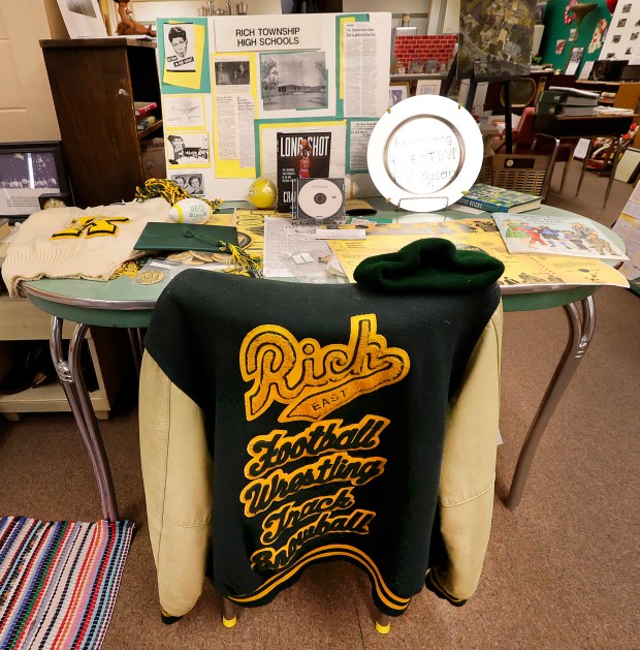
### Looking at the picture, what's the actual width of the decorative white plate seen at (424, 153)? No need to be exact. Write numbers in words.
One foot

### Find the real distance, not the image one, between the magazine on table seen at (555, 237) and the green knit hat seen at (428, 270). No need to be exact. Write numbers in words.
Two feet

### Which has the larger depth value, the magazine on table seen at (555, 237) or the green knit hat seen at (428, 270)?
The magazine on table

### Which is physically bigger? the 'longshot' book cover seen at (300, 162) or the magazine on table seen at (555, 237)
The magazine on table

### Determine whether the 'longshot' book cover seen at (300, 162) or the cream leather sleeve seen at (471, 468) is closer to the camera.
The cream leather sleeve

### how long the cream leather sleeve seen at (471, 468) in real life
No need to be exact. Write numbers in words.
Two feet

